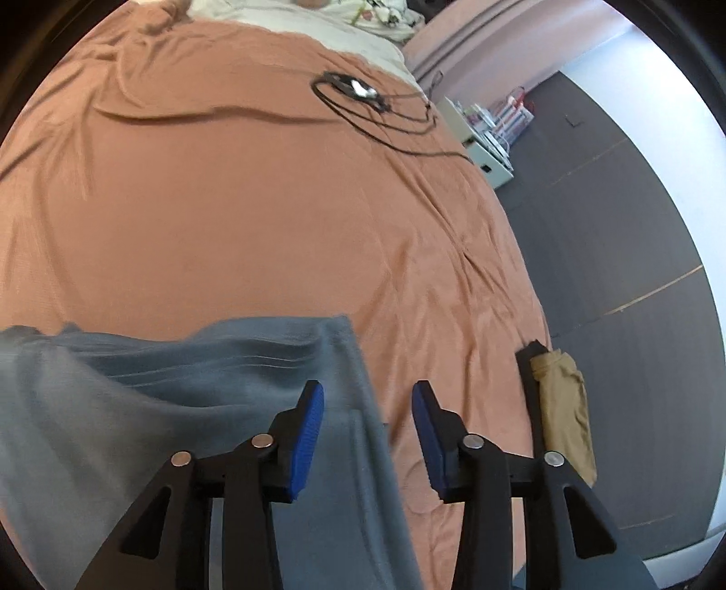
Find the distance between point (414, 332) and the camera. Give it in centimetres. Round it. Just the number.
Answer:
26
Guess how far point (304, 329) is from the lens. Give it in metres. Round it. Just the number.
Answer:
0.17
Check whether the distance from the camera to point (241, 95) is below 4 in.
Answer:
No
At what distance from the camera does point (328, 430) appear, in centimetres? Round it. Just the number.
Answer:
15
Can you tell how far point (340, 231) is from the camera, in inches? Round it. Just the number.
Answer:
10
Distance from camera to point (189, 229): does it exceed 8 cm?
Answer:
Yes
